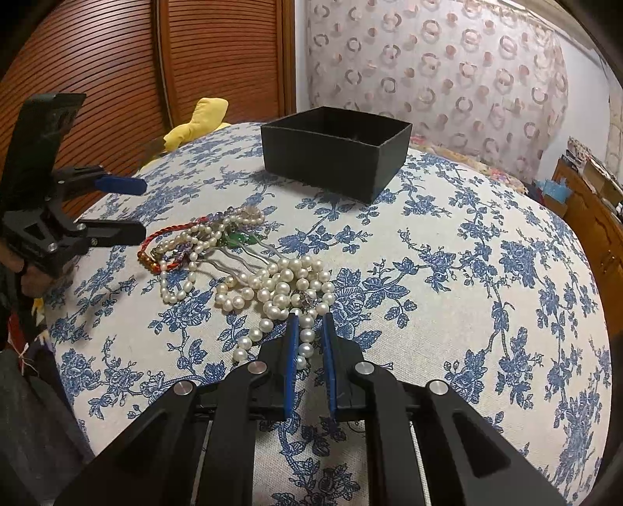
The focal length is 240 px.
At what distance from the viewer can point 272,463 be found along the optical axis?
8.0 cm

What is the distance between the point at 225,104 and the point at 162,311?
2.369ft

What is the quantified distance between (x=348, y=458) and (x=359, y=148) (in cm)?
20.6

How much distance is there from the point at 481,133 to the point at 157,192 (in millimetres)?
2144

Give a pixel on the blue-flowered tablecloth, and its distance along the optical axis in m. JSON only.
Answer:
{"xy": [448, 253], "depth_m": 0.167}

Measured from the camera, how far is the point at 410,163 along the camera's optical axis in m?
0.279

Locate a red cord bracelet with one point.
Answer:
(168, 230)

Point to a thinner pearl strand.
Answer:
(192, 256)

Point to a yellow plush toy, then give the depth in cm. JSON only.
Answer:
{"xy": [199, 121], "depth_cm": 55.0}

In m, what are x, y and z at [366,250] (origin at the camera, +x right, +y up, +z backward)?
(0.041, 0.009, -0.170)

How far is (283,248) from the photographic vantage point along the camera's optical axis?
0.173 m

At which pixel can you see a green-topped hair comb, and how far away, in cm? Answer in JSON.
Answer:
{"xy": [238, 241], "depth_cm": 17.9}

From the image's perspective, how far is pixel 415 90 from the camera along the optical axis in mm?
1431

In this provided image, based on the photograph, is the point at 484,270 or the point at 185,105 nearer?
the point at 484,270

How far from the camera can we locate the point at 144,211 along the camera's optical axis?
0.219 meters

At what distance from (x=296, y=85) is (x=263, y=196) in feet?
7.277

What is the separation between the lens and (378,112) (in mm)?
1734

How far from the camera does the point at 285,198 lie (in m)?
0.218

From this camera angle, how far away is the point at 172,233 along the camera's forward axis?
190 millimetres

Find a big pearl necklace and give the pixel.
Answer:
(284, 284)

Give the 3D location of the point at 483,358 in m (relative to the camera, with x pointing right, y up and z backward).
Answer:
(0.104, -0.057, -0.108)

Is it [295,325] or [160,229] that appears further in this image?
[160,229]

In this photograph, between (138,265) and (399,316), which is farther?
(138,265)
